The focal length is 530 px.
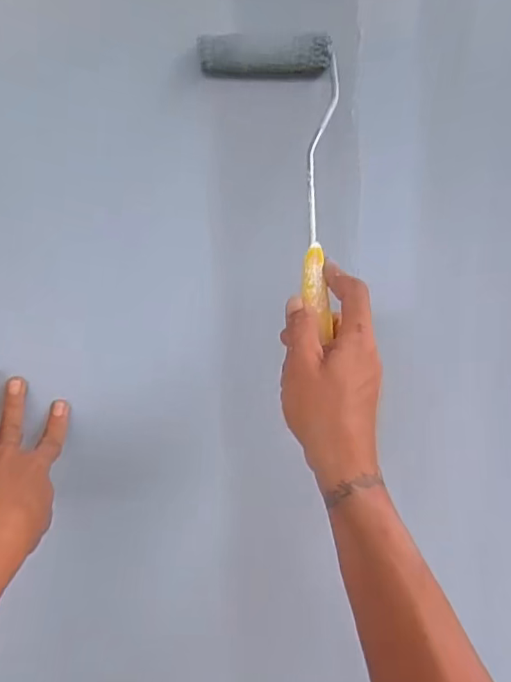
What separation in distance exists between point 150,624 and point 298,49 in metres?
0.84

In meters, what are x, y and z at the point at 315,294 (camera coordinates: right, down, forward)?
(0.044, -0.035, 0.388)

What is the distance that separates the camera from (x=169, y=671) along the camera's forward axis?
85.5cm

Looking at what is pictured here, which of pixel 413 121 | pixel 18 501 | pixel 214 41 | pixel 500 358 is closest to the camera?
pixel 18 501

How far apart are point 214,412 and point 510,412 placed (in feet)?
1.29

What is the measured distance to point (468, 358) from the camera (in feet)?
1.80

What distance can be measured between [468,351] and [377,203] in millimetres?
185

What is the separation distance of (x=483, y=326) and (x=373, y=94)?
0.25 m

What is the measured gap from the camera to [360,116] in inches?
18.24

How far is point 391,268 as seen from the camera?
517 millimetres

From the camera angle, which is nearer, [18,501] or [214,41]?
[18,501]

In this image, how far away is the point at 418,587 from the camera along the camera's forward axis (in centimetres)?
29.1

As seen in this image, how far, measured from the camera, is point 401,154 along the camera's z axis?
1.564 feet

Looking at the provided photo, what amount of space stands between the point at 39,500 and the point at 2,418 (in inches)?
4.50

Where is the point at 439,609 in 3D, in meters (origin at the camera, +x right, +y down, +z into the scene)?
(0.101, 0.148, 0.291)

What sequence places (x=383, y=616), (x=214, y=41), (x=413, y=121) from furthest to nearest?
1. (x=413, y=121)
2. (x=214, y=41)
3. (x=383, y=616)

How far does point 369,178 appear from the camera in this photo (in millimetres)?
480

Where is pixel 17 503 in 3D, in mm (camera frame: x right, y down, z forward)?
(-152, 104, 335)

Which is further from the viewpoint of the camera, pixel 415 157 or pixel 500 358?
pixel 500 358

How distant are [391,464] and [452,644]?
11.63 inches

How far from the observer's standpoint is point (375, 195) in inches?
19.15

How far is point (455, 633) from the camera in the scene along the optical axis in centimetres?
29.3
